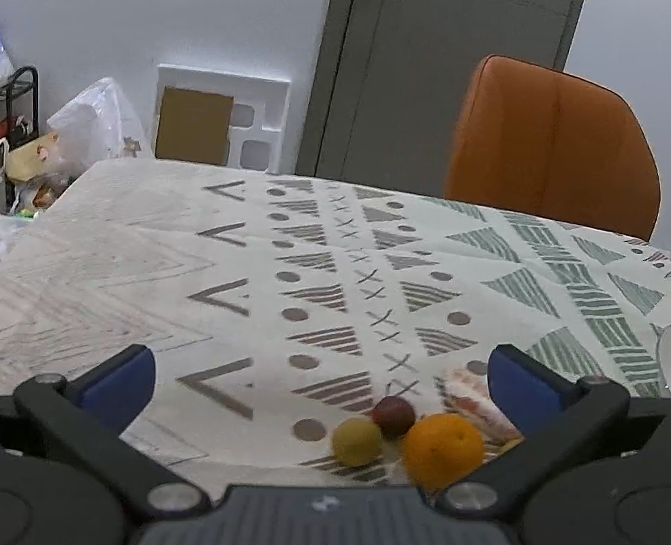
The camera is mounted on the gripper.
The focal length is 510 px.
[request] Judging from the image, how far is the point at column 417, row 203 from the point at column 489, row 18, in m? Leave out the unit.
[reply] 1.283
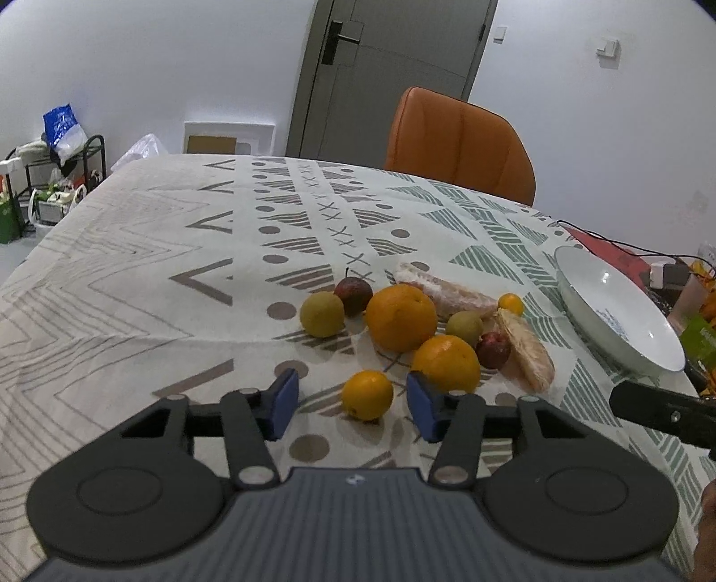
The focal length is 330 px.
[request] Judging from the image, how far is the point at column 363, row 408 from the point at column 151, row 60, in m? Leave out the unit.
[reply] 1.684
